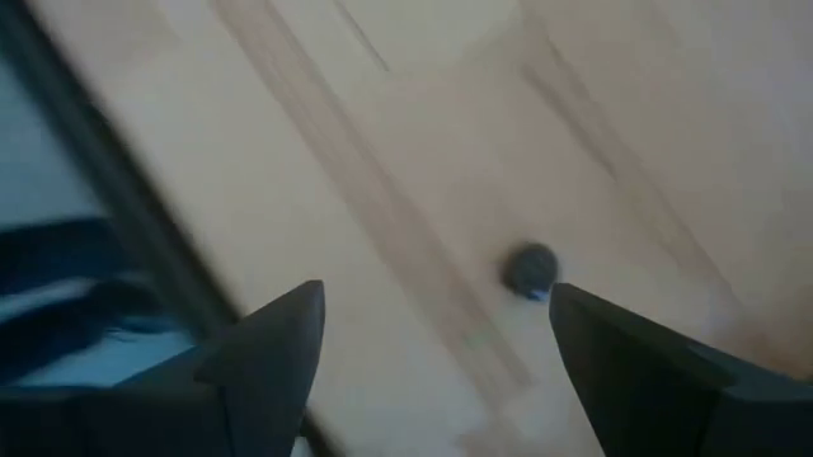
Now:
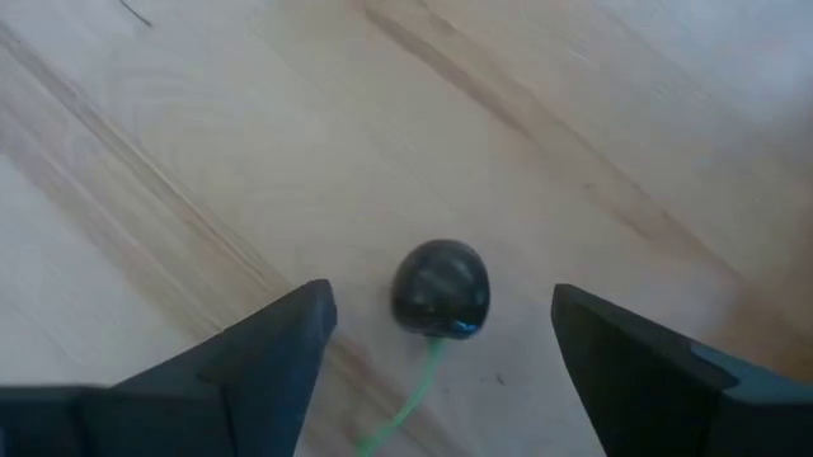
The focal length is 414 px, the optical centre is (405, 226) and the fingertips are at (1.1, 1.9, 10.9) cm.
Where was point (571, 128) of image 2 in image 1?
[647, 176]
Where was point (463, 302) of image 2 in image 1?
[539, 280]
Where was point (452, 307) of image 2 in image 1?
[532, 282]
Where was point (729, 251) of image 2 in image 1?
[736, 280]
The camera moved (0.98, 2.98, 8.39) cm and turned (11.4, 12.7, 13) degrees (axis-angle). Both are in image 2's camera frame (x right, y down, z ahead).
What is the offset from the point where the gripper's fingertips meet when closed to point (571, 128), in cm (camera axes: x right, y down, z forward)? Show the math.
Same point in image 1: (647, 176)
Lens distortion: small
Without the rotation = (647, 176) rotated by (-11.4, -12.7, -13) degrees = (528, 221)
Disparity in y = 221 - 128 = 93 px
Pixels from centre = 221 - 226 = -5 px
Depth = (focal length × move down - pixels from centre × move ahead) / disparity = (414 × 2.98 - (-5) × 8.39) / 93 = (1233.72 - (-41.95)) / 93 = 1275.67 / 93 = 13.7 cm
Right of the camera = (x - centre x) × depth / focal length = (571 - 405) × 13.7 / 414 = 5.5 cm
Down from the camera = (y - centre y) × depth / focal length = (128 - 226) × 13.7 / 414 = -3.2 cm
From the fingertips = (right, down, depth) - fingertips = (5.5, -3.2, 13.7) - (1.1, 1.9, 10.9) = (4.4, -5.1, 2.8) cm
Would closing now pinch that exact spot? no
